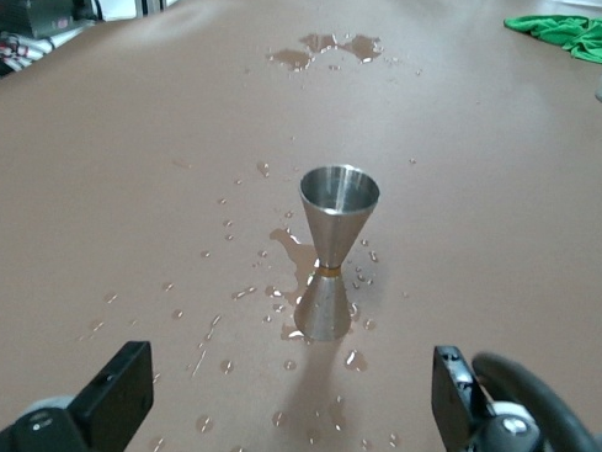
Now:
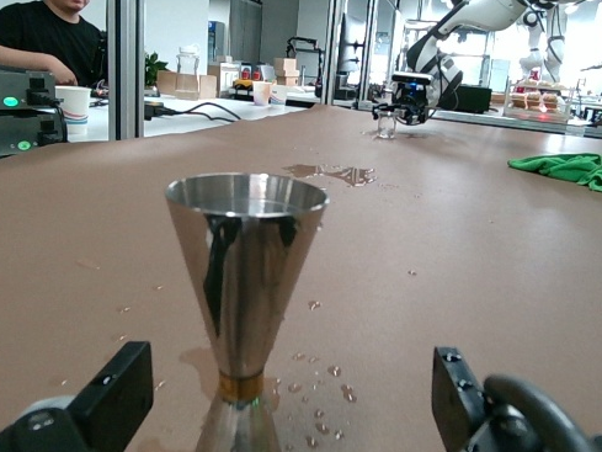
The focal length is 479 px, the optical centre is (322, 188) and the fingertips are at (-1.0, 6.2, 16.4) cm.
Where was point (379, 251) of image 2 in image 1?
[386, 141]
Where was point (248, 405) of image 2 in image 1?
[333, 278]
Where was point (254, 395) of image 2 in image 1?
[337, 275]
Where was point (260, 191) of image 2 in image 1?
[345, 188]
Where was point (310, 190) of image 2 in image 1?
[371, 186]
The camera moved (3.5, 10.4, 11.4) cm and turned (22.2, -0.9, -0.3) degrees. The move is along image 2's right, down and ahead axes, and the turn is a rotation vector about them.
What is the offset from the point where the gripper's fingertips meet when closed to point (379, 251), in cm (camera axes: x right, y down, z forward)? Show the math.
In image 1: (386, 141)
Lens distortion: small
Without the rotation = (386, 141) rotated by (-22.2, 0.9, 0.3) degrees = (396, 331)
Disparity in y = 331 - 251 = 80 px
Pixels from centre = 331 - 188 = 143 px
Depth = (focal length · move down - pixels from centre · move ahead) / disparity = (479 · 10.4 - 143 · 11.4) / 80 = (4981.6 - 1630.2) / 80 = 3351.4 / 80 = 41.9 cm
Right of the camera = (x - centre x) · depth / focal length = (379 - 322) · 41.9 / 479 = 5.0 cm
Down from the camera = (y - centre y) · depth / focal length = (251 - 188) · 41.9 / 479 = 5.5 cm
From the fingertips = (right, down, depth) - fingertips = (5.0, 5.5, 41.9) - (-1.0, 6.2, 16.4) = (6.0, -0.7, 25.5) cm
Between the fingers? no
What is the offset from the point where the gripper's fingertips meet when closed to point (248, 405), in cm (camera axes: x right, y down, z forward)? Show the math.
In image 1: (333, 278)
Lens distortion: small
Without the rotation = (333, 278) rotated by (-22.2, 0.9, 0.3) degrees = (342, 497)
Disparity in x = 342 - 248 = 94 px
Pixels from centre = 342 - 322 = 20 px
Depth = (focal length · move right - pixels from centre · move ahead) / disparity = (479 · 3.5 - 20 · 11.4) / 94 = (1676.5 - 228) / 94 = 1448.5 / 94 = 15.4 cm
Right of the camera = (x - centre x) · depth / focal length = (248 - 322) · 15.4 / 479 = -2.4 cm
Down from the camera = (y - centre y) · depth / focal length = (405 - 188) · 15.4 / 479 = 7.0 cm
From the fingertips = (right, down, depth) - fingertips = (-2.4, 7.0, 15.4) - (-1.0, 6.2, 16.4) = (-1.4, 0.8, -1.0) cm
Between the fingers? yes
